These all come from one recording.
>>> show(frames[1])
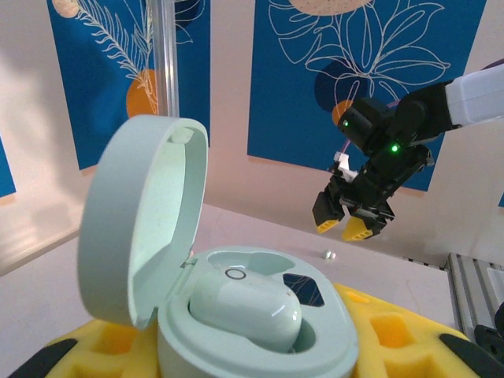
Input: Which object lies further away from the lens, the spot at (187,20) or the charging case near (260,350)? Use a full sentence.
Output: Seen from the camera, of the spot at (187,20) and the charging case near (260,350) the further one is the spot at (187,20).
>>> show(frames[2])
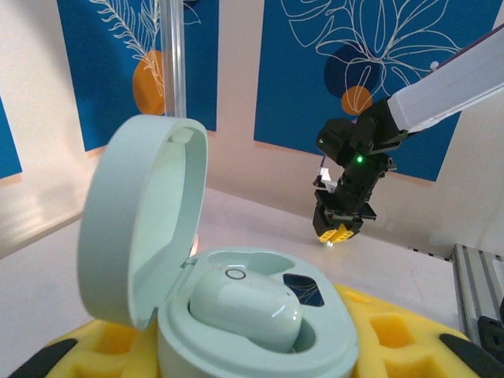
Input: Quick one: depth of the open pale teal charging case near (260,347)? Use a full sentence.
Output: Measured from the camera, the open pale teal charging case near (260,347) is 71 millimetres away.
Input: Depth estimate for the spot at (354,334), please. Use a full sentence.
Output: In this image, the depth of the spot at (354,334) is roughly 75 millimetres.
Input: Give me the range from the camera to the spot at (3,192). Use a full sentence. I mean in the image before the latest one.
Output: Along the camera's viewing axis, the spot at (3,192) is 521 millimetres out.
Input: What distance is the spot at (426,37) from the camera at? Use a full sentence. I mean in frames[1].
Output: The depth of the spot at (426,37) is 551 millimetres.
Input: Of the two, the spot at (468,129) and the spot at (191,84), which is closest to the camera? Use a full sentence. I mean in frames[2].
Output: For the spot at (468,129) versus the spot at (191,84), closer to the camera is the spot at (468,129).
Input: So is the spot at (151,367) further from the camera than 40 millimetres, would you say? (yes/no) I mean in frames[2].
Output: yes
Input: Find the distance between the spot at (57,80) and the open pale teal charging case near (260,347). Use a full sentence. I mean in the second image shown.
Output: Measured point to point, the spot at (57,80) and the open pale teal charging case near (260,347) are 641 millimetres apart.
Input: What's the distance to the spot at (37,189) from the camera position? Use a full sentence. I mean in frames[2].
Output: The spot at (37,189) appears at a camera distance of 571 millimetres.
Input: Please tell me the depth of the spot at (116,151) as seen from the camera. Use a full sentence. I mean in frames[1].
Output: The depth of the spot at (116,151) is 54 millimetres.
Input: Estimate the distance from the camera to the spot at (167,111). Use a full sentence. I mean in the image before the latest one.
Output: The range from the camera to the spot at (167,111) is 817 millimetres.
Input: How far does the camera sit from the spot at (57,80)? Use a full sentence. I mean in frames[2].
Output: Seen from the camera, the spot at (57,80) lies at a depth of 554 millimetres.
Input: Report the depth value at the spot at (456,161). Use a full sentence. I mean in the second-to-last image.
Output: Relative to the camera, the spot at (456,161) sits at a depth of 596 millimetres.
